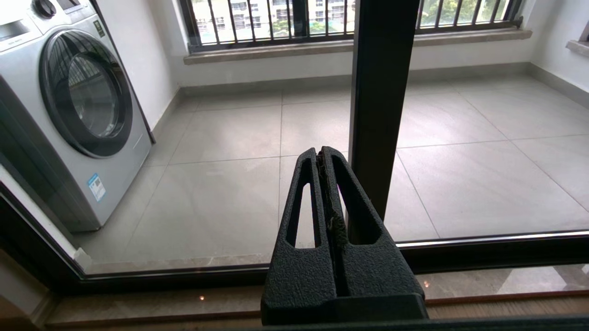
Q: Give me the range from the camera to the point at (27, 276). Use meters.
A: It's 0.92m away.
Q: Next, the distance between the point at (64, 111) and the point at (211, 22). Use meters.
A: The distance is about 1.45m.
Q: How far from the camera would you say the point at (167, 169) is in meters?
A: Roughly 1.58m.
